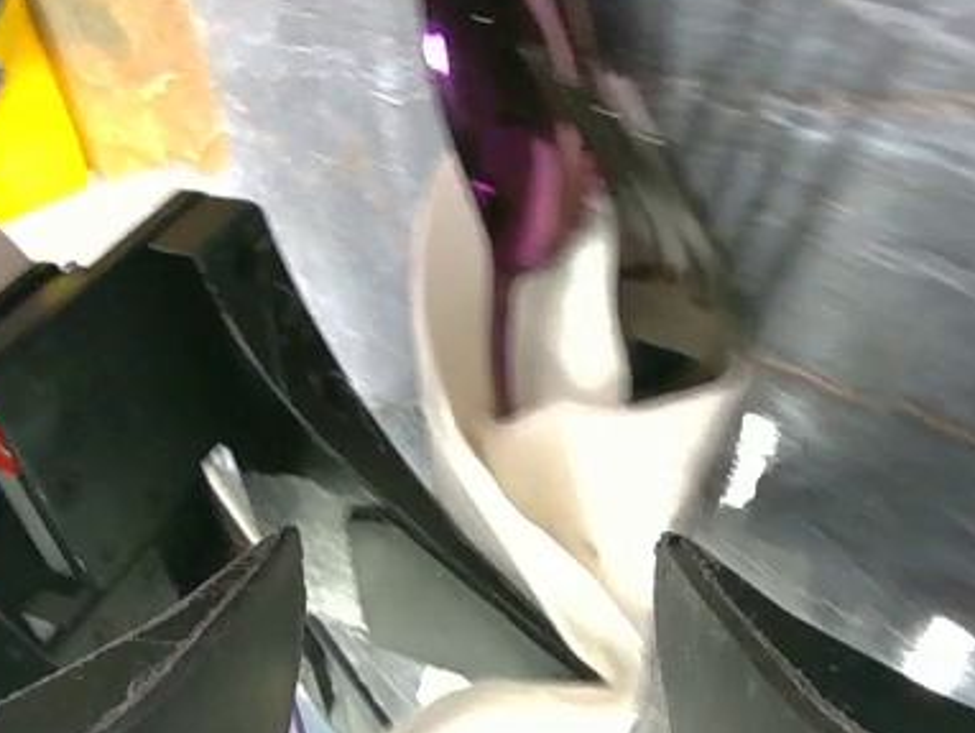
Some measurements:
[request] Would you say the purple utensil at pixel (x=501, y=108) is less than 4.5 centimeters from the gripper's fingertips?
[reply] no
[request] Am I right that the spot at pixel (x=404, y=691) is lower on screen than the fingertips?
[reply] yes
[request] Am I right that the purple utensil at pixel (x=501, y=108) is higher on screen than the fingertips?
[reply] yes
